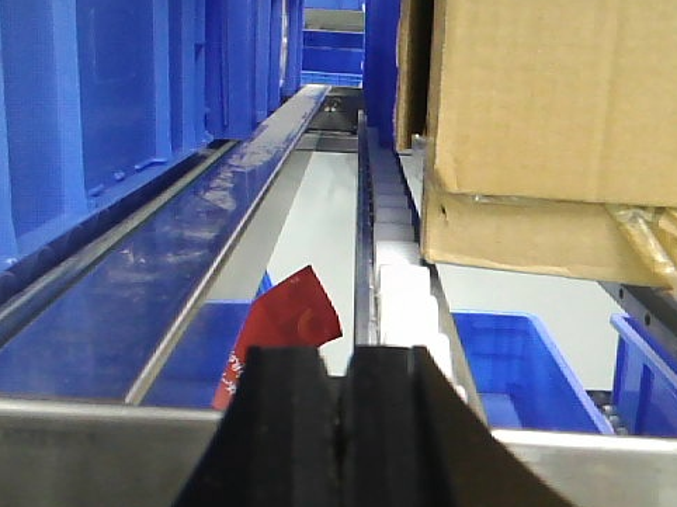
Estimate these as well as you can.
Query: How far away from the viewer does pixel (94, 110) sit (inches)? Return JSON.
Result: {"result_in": 13.9}
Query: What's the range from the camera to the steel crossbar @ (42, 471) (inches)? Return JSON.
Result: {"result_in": 6.8}
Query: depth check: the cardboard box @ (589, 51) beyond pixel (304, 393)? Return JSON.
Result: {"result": true}
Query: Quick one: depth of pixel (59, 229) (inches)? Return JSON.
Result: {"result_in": 11.9}
